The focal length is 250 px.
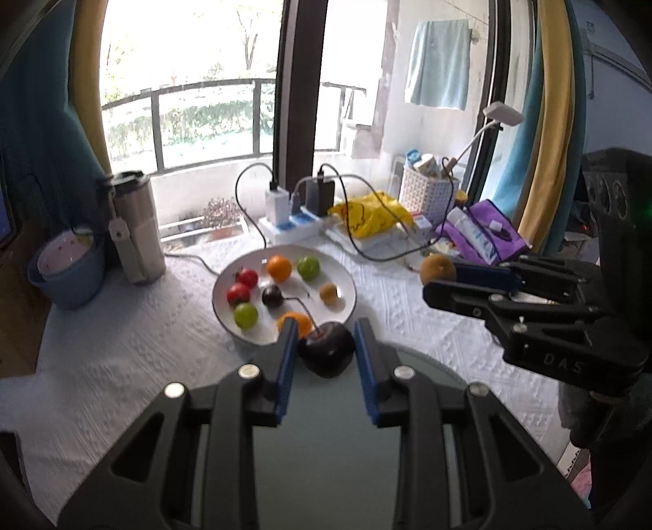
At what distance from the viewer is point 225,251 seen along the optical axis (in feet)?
1.31

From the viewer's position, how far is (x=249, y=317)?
0.27 metres

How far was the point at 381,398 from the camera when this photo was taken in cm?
7.1

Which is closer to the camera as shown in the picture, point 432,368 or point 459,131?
point 432,368

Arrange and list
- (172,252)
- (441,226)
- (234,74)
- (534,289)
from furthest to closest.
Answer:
(234,74) → (441,226) → (172,252) → (534,289)

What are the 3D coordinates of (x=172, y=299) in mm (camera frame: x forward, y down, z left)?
(301, 51, 211)

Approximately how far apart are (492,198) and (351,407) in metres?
1.27

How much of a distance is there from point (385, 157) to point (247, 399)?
2.36m

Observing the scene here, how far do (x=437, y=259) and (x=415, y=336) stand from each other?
171 millimetres

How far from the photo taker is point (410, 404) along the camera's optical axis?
63 millimetres

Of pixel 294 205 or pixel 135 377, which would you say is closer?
pixel 135 377

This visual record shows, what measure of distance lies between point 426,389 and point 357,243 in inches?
13.86

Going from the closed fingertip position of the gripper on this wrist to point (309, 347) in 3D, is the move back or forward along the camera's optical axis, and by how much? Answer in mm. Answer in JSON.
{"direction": "back", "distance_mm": 21}

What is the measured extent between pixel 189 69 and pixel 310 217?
5.049 ft

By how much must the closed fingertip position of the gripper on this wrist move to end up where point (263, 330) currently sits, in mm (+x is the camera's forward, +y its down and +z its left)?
(142, 42, 68)

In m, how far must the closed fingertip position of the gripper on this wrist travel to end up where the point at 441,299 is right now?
0.07

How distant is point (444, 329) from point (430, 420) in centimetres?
27.8

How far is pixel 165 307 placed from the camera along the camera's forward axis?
287 mm

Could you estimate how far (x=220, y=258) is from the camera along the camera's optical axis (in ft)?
1.26

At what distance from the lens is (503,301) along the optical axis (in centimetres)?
10.3

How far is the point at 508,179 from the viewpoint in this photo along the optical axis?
91.2 cm

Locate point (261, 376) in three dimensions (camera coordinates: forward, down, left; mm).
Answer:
(76, 38, 21)

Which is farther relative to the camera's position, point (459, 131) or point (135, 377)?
point (459, 131)

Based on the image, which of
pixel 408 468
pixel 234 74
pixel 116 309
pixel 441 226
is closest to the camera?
pixel 408 468

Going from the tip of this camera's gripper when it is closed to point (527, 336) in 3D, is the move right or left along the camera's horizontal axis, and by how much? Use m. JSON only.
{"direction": "right", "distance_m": 0.085}

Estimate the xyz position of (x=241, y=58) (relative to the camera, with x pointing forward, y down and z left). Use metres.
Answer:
(1.149, -1.330, 0.540)

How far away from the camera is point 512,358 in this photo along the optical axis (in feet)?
0.27
